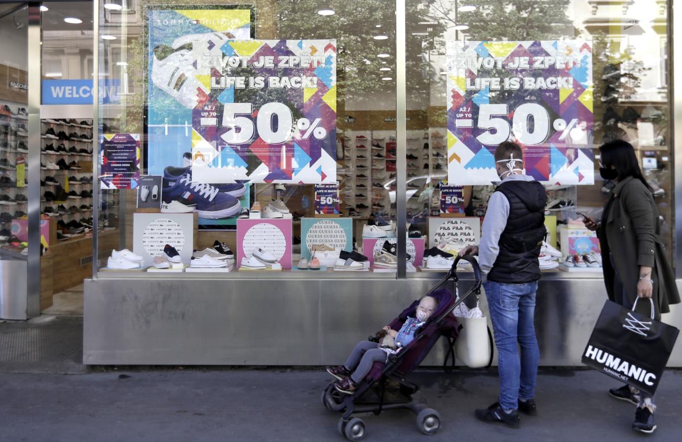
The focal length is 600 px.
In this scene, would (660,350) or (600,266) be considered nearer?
(660,350)

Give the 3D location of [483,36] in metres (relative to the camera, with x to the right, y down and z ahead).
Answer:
(1.42, -1.84, 5.92)

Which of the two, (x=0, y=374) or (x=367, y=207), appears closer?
(x=0, y=374)

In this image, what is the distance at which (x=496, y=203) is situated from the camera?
4.03 meters

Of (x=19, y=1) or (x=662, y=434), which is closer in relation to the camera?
(x=662, y=434)

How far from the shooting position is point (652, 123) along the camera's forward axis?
583 cm

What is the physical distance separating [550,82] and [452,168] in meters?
1.24

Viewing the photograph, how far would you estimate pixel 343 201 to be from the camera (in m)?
6.65

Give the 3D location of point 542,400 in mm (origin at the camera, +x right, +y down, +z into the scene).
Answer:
(1587, 1414, 4695)

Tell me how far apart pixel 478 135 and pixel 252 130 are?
216 centimetres

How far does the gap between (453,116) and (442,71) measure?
566mm

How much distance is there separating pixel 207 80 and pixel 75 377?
9.82 feet

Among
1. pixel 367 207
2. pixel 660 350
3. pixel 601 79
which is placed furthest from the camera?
pixel 367 207

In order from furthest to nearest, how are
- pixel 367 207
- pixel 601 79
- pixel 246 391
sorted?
pixel 367 207
pixel 601 79
pixel 246 391

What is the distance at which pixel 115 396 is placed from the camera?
4.79 m

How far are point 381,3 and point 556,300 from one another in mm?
3505

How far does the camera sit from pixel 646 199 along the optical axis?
4129 millimetres

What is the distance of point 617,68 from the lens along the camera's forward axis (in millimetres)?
5999

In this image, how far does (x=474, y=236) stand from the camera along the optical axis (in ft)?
20.4

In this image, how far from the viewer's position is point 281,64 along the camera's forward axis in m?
5.78

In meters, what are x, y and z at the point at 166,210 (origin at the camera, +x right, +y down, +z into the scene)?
(-1.76, -0.11, 6.04)

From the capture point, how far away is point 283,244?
19.1 feet

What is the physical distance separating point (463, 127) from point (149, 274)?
3276mm
